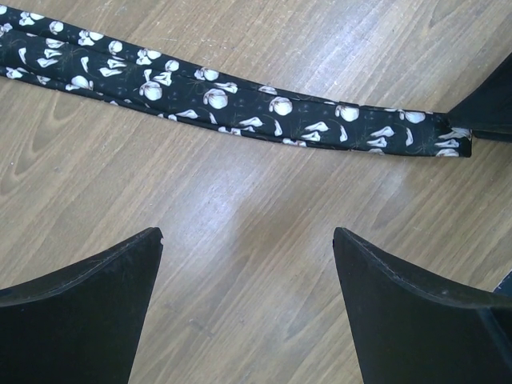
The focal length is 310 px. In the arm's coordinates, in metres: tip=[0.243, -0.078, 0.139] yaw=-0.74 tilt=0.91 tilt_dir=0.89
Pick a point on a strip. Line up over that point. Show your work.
Strip: pixel (46, 52)
Spot straight below the gripper: (262, 221)
Error right in the picture: about -0.184 m
Error up in the picture: about 0.146 m
Picture right, in the arm's axes = (cos(yaw), sin(yaw)) = (cos(-0.74), sin(-0.74)) = (0.738, -0.674)
Picture up, in the arm's axes = (-sin(yaw), cos(yaw)) = (0.674, 0.738)
Move = error right * picture right + error up * picture up = -0.184 * (0.738, -0.674) + 0.146 * (0.674, 0.738) = (-0.037, 0.232) m
Goal = tip + move = (0.243, -0.078) + (-0.037, 0.232) = (0.206, 0.154) m
Distance to move = sqrt((-0.037)^2 + 0.232^2) = 0.235 m
Lined up before the move (within 0.02 m)? 0.235 >= 0.02, so no
